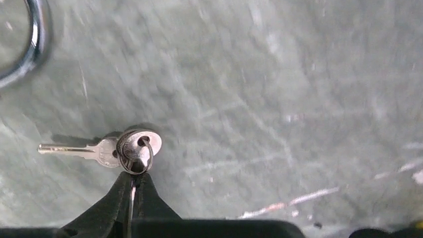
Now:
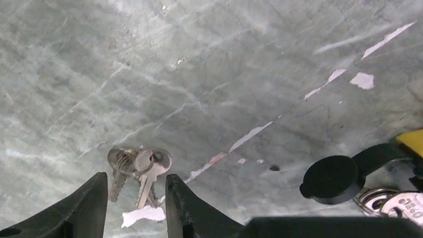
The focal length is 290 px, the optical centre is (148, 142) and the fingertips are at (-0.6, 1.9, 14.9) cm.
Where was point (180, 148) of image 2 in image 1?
[248, 190]
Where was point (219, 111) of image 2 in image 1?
[303, 168]
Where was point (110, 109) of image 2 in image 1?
[201, 137]
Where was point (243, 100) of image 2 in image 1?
[327, 165]
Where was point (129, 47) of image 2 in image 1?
[259, 87]
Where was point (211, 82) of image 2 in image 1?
[311, 143]
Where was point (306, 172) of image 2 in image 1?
[349, 236]
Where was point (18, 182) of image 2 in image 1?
[35, 181]
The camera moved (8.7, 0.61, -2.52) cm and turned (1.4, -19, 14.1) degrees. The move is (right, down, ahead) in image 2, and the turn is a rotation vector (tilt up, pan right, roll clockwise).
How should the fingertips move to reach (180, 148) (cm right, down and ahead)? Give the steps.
In image 1: (248, 190)
Lens distortion: small
With the camera's turn undone = (248, 190) rotated by (-1.4, 19, -14.1) degrees = (387, 163)
Parallax in x = 387 − 180 = 207 px
Pixels from centre = 387 − 148 = 239 px
Depth = (focal length × move right − pixels from centre × move ahead) ÷ parallax = (290 × 8.7 − 239 × (-2.52)) ÷ 207 = (2523 − (-602.28)) ÷ 207 = 3125.28 ÷ 207 = 15.1 cm
Right of the camera = (x − centre x) × depth ÷ focal length = (180 − 148) × 15.1 ÷ 290 = 1.7 cm
Down from the camera = (y − centre y) × depth ÷ focal length = (148 − 142) × 15.1 ÷ 290 = 0.3 cm
From the fingertips = (right, down, depth) − fingertips = (1.7, 0.3, 15.1) − (-0.6, 1.9, 14.9) = (2.3, -1.6, 0.2) cm
If I closed now, would that point be between the fingertips? maybe
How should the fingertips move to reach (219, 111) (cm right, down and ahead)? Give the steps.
In image 1: (303, 168)
Lens distortion: small
With the camera's turn undone = (303, 168) rotated by (-1.4, 19, -14.1) degrees = (463, 120)
Parallax in x = 463 − 219 = 244 px
Pixels from centre = 463 − 148 = 315 px
Depth = (focal length × move right − pixels from centre × move ahead) ÷ parallax = (290 × 8.7 − 315 × (-2.52)) ÷ 244 = (2523 − (-793.8)) ÷ 244 = 3316.8 ÷ 244 = 13.6 cm
Right of the camera = (x − centre x) × depth ÷ focal length = (219 − 148) × 13.6 ÷ 290 = 3.3 cm
Down from the camera = (y − centre y) × depth ÷ focal length = (111 − 142) × 13.6 ÷ 290 = -1.5 cm
From the fingertips = (right, down, depth) − fingertips = (3.3, -1.5, 13.6) − (-0.6, 1.9, 14.9) = (3.9, -3.4, -1.3) cm
If I closed now, would that point be between the fingertips? no
